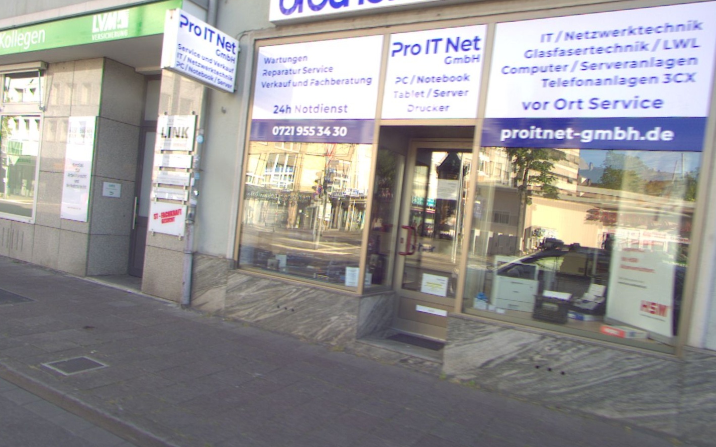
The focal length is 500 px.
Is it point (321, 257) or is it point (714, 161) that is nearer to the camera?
point (714, 161)

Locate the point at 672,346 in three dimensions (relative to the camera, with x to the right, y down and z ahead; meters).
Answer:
(2.51, 0.95, 4.03)

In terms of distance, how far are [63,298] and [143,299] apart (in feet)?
3.10

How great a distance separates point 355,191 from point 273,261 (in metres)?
3.30

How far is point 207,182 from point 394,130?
2.51 meters

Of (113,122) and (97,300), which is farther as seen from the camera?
(113,122)

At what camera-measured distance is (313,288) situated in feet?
17.7

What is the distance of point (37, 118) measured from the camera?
9.34m

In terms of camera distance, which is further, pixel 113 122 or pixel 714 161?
pixel 113 122

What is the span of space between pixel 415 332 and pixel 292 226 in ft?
8.46

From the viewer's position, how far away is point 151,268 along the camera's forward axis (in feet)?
22.0

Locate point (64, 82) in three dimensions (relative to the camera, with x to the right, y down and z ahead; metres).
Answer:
(-4.71, -2.17, 7.88)

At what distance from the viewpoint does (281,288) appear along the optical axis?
18.3 feet

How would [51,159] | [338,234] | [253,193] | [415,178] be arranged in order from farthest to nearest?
[51,159], [338,234], [253,193], [415,178]

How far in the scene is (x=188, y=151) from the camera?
6.43 m

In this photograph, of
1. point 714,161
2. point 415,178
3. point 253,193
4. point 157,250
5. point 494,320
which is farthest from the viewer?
point 157,250

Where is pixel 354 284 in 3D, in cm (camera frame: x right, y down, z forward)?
(-4, 65, 544)

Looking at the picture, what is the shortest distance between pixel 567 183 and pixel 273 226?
9891mm

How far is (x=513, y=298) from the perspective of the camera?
5029 millimetres

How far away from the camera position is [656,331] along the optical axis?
4223mm

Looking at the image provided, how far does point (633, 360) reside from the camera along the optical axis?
155 inches

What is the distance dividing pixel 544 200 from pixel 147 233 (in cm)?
1246

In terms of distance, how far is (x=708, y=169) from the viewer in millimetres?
3886
